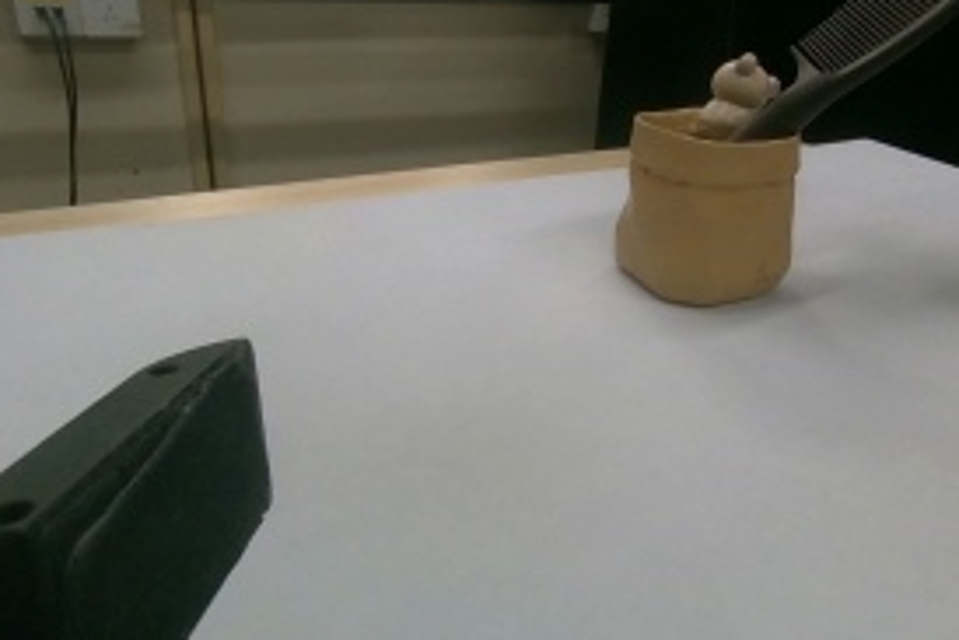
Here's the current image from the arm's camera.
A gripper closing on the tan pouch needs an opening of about 8 cm.
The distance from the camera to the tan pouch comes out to 33 cm.
